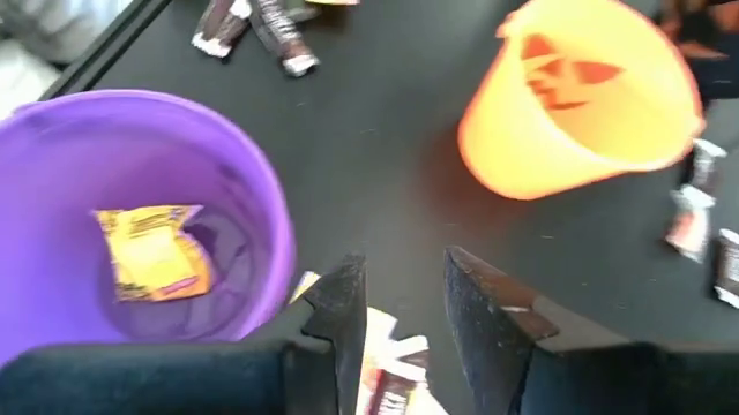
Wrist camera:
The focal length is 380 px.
Operator: By how much, and which way, is the wrapper at [375, 386] off to the side of the gripper, in meters? Format: JSON Count left as positive.
Robot: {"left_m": 0.005}
Operator: What advance is still needed to bring the fingertips level with the wrapper at [375, 386], in meters? Format: JSON
Robot: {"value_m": 0.102}
Operator: How far is the wrapper at [375, 386] from the tool's pointing line, up or down, in the wrist camera image, in meters? Format: JSON Count up as positive.
Robot: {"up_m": -0.152}
